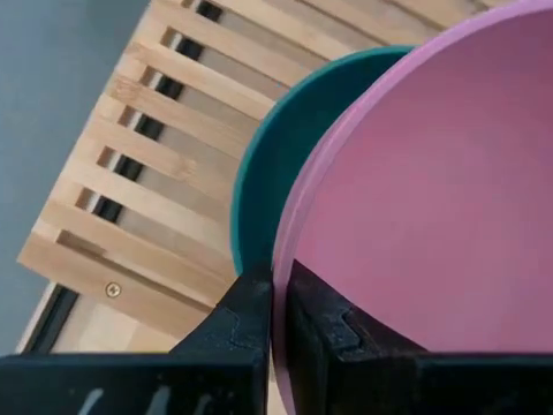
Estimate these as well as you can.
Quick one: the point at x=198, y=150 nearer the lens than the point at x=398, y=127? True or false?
false
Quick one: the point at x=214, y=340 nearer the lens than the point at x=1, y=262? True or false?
true
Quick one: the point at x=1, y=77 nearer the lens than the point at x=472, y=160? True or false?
false
